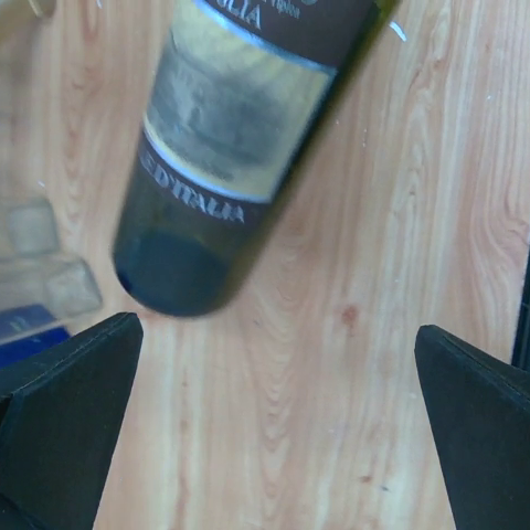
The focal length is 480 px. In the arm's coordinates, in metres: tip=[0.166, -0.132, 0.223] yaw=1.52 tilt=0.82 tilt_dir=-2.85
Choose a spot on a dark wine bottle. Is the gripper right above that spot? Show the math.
Dark wine bottle: pixel (255, 55)
Where the gripper would land: (378, 265)
Offset right in the picture: about -0.014 m
Offset up in the picture: about 0.087 m
Picture right, in the arm's axes = (cos(yaw), sin(yaw)) = (cos(1.52), sin(1.52)) = (0.051, 0.999)
Picture up, in the arm's axes = (-sin(yaw), cos(yaw)) = (-0.999, 0.051)
Move = offset right * picture right + offset up * picture up = -0.014 * (0.051, 0.999) + 0.087 * (-0.999, 0.051) = (-0.088, -0.010) m
Target = tip + move = (0.166, -0.132) + (-0.088, -0.010) = (0.078, -0.142) m
Distance to move = sqrt((-0.088)^2 + (-0.010)^2) = 0.089 m
Lined up (within 0.02 m)? 0.089 >= 0.02, so no
